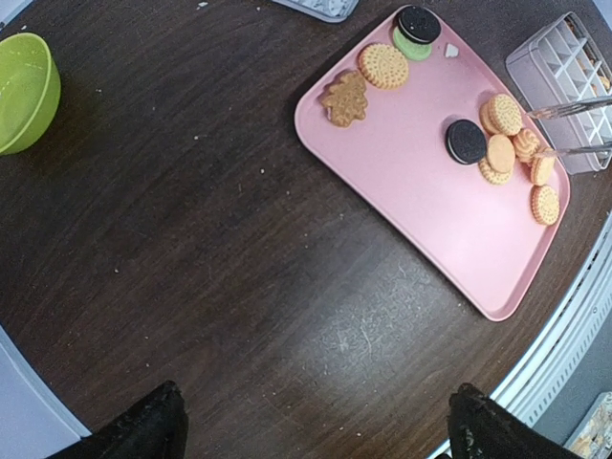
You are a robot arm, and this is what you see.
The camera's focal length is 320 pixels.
In image terms, the vertical direction the black cookie at <466, 142> must move to reach the tray at <476, 229> is down.
From the black cookie at <466, 142>, the jaws are off to the left as seen in the photo.
The sideways direction that takes the gripper away from the tray at <476, 229> is left.
